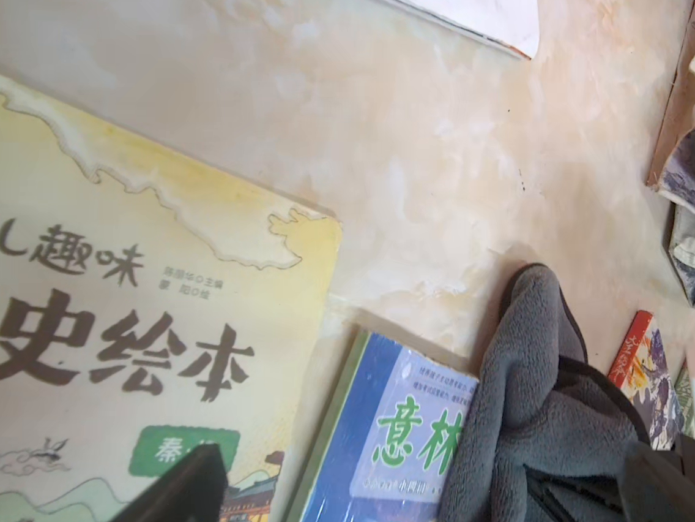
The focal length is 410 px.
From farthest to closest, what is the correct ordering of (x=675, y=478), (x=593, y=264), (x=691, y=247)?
(x=691, y=247)
(x=593, y=264)
(x=675, y=478)

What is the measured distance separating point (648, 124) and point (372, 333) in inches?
14.90

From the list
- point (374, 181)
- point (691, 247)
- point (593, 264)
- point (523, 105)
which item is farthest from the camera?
point (691, 247)

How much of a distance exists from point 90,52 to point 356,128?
9.1cm

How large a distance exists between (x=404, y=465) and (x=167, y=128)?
0.550ft

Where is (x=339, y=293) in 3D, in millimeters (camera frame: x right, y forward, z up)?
(-2, 182, -12)

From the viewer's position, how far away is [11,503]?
0.131 m

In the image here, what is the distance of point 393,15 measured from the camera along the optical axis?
7.24 inches

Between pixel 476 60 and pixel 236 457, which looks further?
pixel 476 60

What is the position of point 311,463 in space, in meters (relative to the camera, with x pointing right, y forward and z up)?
(-0.012, 0.179, -0.076)

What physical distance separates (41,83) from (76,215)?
1.36 inches

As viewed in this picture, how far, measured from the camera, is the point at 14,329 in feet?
0.418

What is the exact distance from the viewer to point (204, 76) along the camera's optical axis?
14.6 centimetres

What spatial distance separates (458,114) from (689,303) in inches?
19.05

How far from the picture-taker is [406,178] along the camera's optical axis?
195 millimetres

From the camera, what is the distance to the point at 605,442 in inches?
7.75

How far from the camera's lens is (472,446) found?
0.704 feet

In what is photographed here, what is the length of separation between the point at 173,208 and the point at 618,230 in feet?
1.179

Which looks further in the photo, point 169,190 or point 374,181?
point 374,181

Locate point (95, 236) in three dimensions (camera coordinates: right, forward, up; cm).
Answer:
(-7.1, 13.5, 0.8)

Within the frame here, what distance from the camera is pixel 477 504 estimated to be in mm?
213

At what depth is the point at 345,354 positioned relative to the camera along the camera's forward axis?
0.187m

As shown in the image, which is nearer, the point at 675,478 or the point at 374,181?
the point at 675,478
